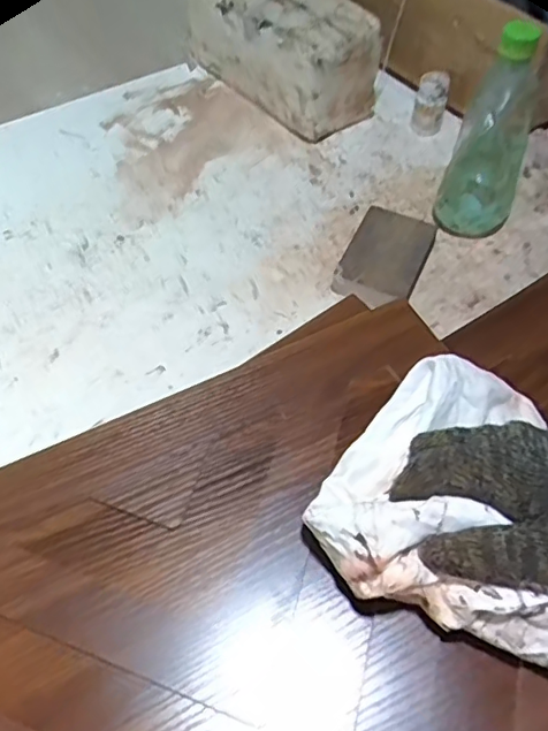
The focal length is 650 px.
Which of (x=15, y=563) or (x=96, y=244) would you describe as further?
(x=96, y=244)

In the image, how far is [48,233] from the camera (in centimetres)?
65.4

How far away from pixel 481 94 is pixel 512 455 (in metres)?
0.393

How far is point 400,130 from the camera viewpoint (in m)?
0.748

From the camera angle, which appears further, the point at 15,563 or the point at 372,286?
the point at 372,286

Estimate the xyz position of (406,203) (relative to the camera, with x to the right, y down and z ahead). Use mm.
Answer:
(140, -172, 691)

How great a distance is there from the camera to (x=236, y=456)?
1.356ft

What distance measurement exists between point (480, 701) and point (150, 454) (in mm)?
227

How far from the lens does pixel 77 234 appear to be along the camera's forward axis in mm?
652

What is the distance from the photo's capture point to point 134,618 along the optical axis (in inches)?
14.22

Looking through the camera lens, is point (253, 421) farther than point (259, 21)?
No

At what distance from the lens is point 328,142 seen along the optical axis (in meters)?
0.739

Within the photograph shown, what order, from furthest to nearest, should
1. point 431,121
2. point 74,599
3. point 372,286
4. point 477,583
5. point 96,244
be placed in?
point 431,121 > point 96,244 > point 372,286 > point 74,599 > point 477,583

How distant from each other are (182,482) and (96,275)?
29.6 centimetres

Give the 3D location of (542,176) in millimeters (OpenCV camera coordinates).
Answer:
(285, -200, 696)

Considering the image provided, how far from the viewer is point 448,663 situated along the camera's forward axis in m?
0.349

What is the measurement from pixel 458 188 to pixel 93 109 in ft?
1.453

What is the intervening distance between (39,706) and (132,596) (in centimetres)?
6.9

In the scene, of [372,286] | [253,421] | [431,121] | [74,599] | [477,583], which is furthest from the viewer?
[431,121]

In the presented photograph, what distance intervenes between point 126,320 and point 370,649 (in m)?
0.360

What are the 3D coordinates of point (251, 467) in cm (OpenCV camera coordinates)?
(-1.4, 6.4, 41.1)

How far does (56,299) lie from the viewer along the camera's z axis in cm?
60.5

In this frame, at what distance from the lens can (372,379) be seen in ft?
1.471
